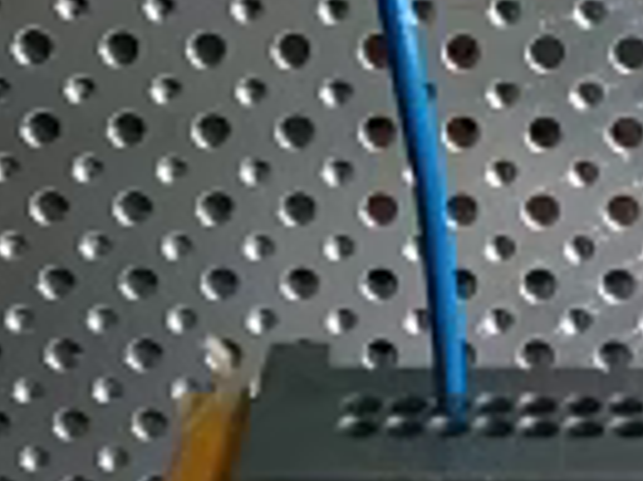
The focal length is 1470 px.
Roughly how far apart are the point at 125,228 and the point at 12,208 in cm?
2.7

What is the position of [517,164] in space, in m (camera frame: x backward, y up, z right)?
(-0.356, 0.019, 0.048)

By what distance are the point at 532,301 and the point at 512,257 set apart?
0.043ft

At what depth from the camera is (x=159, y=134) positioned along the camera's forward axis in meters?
0.360

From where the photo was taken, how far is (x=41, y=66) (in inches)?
13.98

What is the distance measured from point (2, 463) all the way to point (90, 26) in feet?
0.398

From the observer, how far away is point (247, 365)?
1.254 feet

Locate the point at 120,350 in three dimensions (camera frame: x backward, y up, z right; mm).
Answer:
(-383, -28, -51)

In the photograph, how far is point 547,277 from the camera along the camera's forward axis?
1.224 ft

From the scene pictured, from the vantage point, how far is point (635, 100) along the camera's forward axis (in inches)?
13.70

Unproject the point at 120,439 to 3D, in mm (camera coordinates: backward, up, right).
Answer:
(-393, -52, -52)

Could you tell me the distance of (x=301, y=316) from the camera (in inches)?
14.80

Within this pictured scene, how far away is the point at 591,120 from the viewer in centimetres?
35.1

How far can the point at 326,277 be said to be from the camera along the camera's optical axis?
0.371 m

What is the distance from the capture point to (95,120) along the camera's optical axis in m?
0.360
